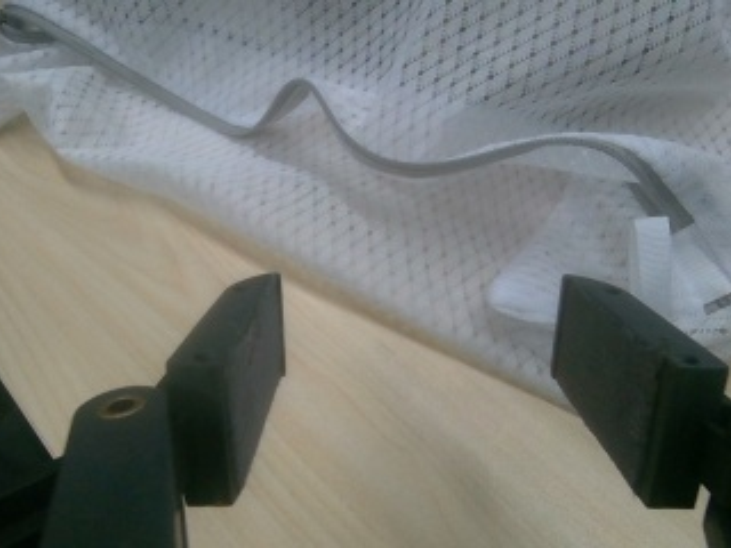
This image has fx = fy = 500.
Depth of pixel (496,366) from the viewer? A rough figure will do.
~16 cm.
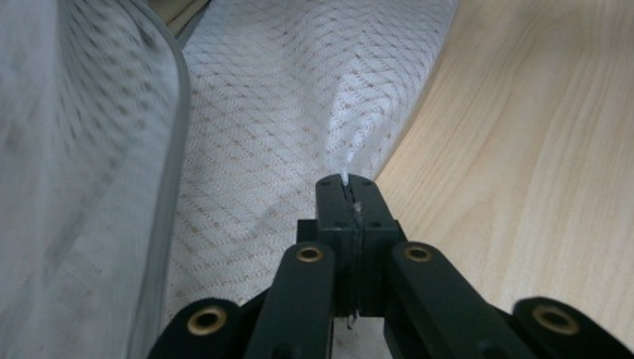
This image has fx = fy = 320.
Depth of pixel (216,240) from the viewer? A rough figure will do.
~10 cm.
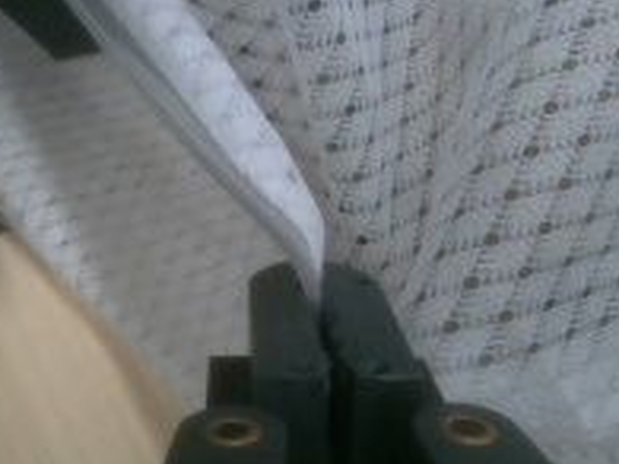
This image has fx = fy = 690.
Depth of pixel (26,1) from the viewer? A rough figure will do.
~16 cm.
